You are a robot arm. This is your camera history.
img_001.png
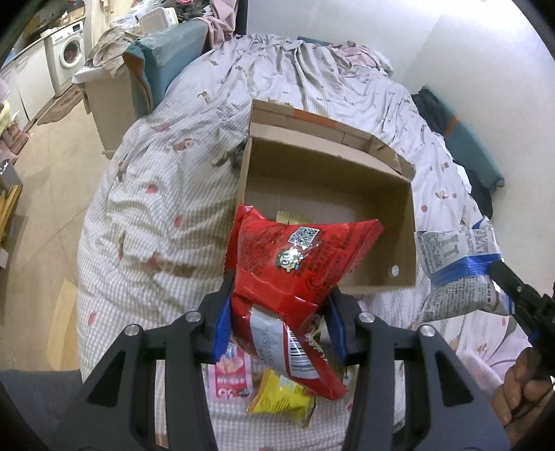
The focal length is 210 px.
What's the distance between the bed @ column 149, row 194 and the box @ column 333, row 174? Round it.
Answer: 0.31 m
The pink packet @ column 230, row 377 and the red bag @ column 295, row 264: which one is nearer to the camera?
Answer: the red bag
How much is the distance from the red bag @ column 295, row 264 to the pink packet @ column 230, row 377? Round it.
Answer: 0.24 m
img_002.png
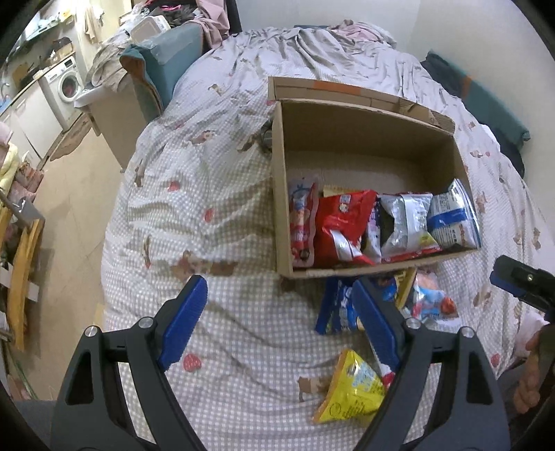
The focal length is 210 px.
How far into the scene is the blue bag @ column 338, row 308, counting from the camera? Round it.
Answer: 0.20 m
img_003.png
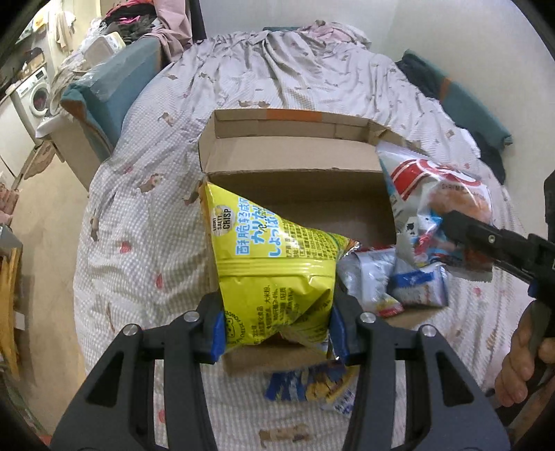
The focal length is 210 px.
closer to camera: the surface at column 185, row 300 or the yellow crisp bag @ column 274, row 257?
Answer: the yellow crisp bag @ column 274, row 257
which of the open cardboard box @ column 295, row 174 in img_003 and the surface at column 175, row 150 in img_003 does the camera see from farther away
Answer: the surface at column 175, row 150 in img_003
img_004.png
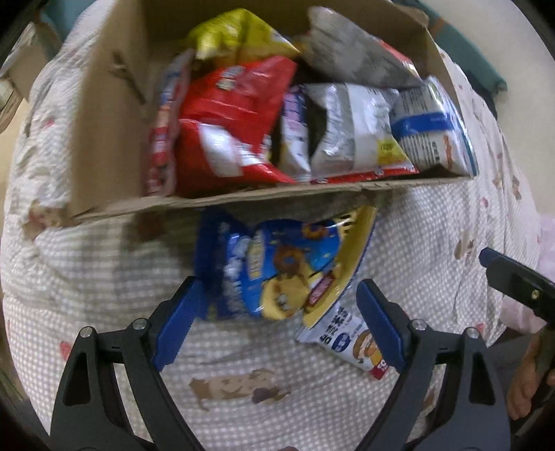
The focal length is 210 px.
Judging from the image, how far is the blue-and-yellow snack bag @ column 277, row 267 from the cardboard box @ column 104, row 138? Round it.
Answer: 0.11 m
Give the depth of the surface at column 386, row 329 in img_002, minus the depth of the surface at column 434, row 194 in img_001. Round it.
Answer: -0.48 m
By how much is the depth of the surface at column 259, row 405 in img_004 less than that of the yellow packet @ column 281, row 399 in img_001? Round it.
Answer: 0.07 m
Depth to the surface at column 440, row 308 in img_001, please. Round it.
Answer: 0.16 m
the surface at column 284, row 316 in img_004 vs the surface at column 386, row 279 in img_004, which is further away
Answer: the surface at column 386, row 279 in img_004
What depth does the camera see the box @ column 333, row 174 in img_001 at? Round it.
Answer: 0.33 m
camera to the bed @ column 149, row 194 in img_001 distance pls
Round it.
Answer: 0.32 m
